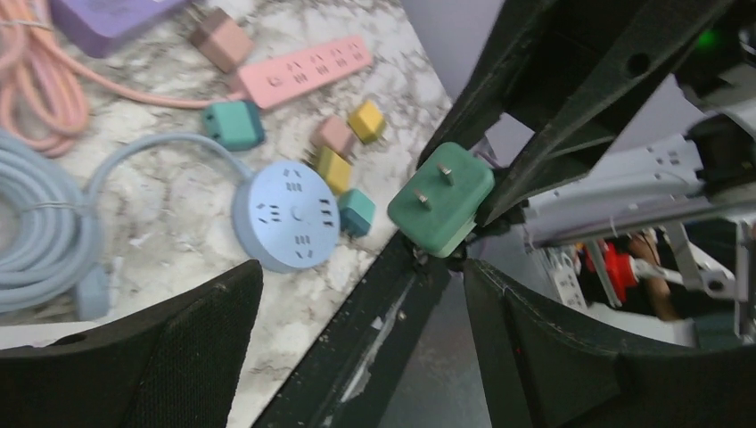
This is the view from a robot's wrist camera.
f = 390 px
If a portrait-mode effect kept the foreground crisp and blurred the background, which of the teal plug at (434,205) or the pink power strip at (279,79) would end up sharper?
the teal plug

If you sort the teal plug at (434,205) and the pink power strip at (279,79) by negative x ascending, which is at index 0, the teal plug at (434,205) or the pink power strip at (279,79)?
the teal plug

If I want to set a napkin beside the teal plug at (434,205) on the side facing the pink power strip at (279,79), which side of the teal plug at (434,205) is that in the image, right or left?
left

